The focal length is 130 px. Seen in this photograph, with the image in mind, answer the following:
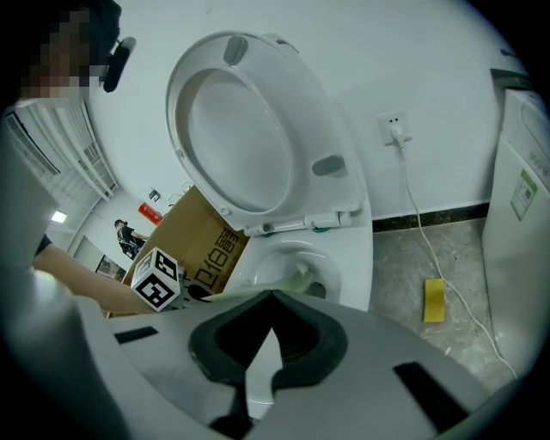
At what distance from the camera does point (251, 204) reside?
0.303m

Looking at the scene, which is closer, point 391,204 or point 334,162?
point 334,162

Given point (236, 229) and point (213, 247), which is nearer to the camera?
point (236, 229)

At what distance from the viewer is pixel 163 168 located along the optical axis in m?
0.758

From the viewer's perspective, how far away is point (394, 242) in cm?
44.9

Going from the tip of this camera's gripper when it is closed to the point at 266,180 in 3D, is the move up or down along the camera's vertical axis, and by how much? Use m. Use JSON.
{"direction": "up", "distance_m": 0.134}

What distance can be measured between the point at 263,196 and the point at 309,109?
18.2cm

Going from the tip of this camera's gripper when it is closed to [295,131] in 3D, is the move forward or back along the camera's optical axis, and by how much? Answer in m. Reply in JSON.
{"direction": "forward", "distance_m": 0.034}

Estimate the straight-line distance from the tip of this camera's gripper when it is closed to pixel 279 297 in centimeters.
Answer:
1.8

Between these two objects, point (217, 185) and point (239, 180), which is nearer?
point (239, 180)

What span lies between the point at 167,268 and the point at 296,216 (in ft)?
0.888

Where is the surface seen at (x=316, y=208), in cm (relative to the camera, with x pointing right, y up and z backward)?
(7.5, 2.8, -22.1)

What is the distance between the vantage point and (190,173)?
30.1 cm

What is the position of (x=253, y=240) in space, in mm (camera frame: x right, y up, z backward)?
(-67, -52, -415)

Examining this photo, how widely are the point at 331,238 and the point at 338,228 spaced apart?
0.025 meters

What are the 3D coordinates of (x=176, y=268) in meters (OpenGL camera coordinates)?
(-0.195, -0.088, -0.214)

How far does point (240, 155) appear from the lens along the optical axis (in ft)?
0.724

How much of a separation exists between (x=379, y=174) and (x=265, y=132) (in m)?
0.403

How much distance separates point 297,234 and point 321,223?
0.277 feet

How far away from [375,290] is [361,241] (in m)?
0.398

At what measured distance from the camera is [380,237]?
1.658ft

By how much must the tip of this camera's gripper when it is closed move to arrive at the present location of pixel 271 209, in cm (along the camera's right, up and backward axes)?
(0.0, 8.5, -16.9)

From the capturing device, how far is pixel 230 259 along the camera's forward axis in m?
0.481

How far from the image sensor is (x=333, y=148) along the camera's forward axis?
135 mm

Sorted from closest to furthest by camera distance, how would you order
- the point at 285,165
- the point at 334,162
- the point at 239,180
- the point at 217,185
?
the point at 334,162 < the point at 285,165 < the point at 239,180 < the point at 217,185

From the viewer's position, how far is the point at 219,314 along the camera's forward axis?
0.066 m

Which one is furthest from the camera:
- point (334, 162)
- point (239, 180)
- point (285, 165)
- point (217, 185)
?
point (217, 185)
